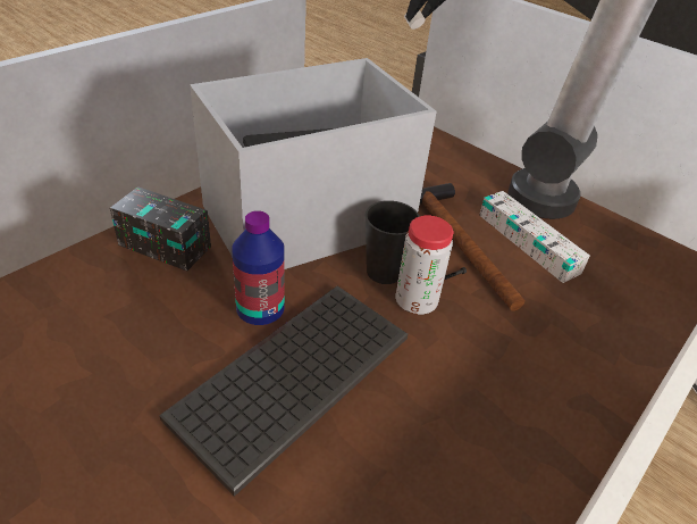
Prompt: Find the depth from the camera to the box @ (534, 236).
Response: Depth: 92.1 cm.

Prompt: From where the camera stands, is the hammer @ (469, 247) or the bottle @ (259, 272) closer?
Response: The bottle is nearer the lens.

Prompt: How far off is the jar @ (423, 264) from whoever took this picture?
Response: It's 75.9 cm away.

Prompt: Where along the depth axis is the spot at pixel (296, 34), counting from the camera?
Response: Somewhere near 138.5 cm.

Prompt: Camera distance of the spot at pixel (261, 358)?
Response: The camera is 73.1 cm from the spot at pixel (261, 358).

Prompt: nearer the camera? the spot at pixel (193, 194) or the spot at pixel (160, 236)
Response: It looks like the spot at pixel (160, 236) is nearer.

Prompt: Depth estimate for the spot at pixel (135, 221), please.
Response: Depth: 83.7 cm.

